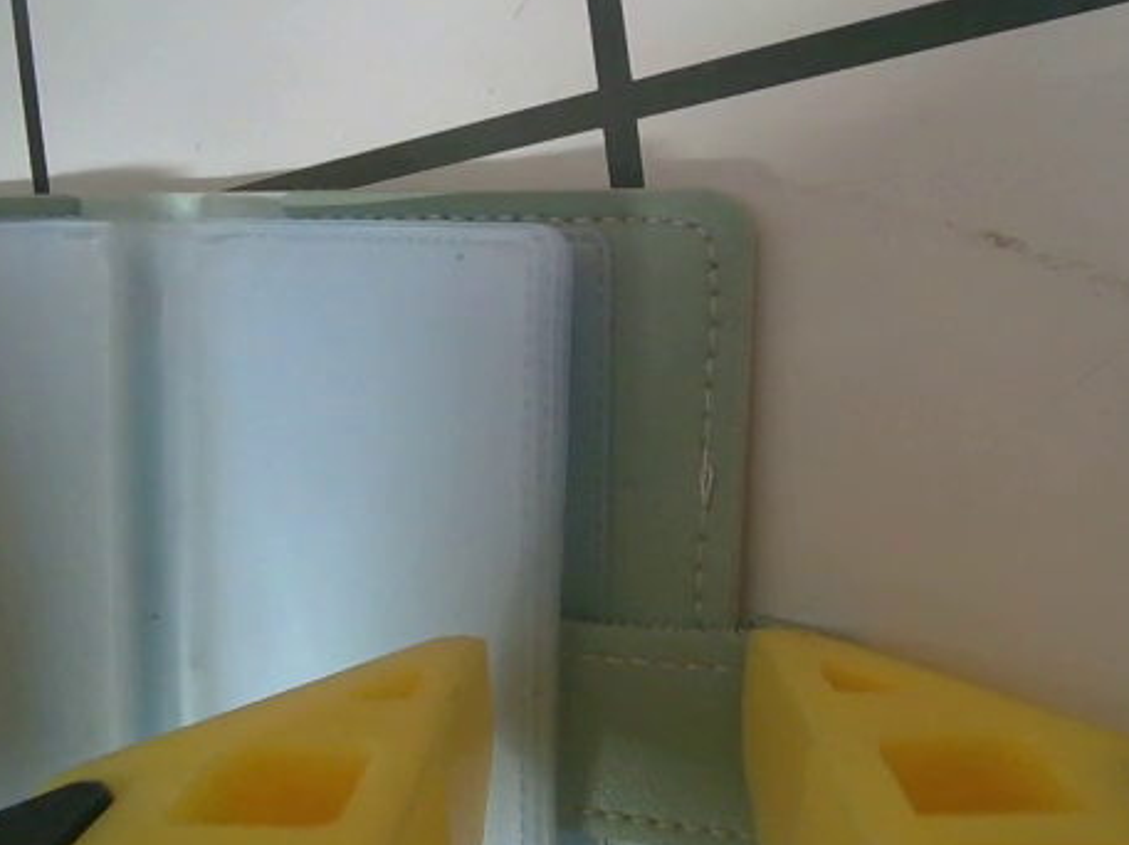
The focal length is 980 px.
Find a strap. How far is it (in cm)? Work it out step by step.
Position in the image: (653, 749)
Opposite edges: (559, 739), (739, 739)
Size in the image = 739 − 559 = 180 px
Real size ≈ 1.8 cm
Depth = focal length × real size ÷ size in the image = 980 × 1.8 ÷ 180 = 9.8 cm
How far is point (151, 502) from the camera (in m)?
0.13
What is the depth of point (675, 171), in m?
0.10
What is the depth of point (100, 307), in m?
0.13
